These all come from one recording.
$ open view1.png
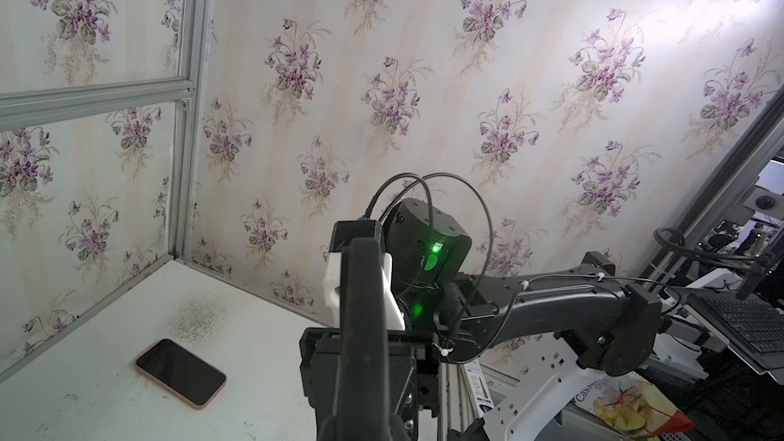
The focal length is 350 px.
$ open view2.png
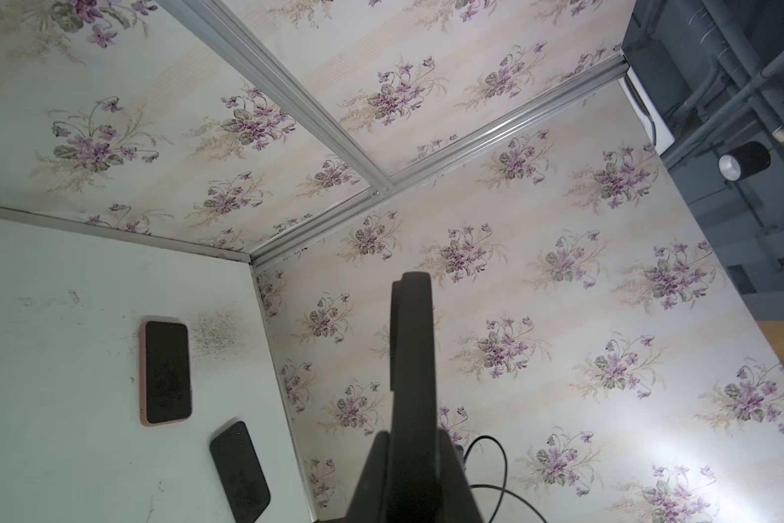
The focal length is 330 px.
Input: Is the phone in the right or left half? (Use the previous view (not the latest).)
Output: left
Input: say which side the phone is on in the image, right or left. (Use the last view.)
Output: left
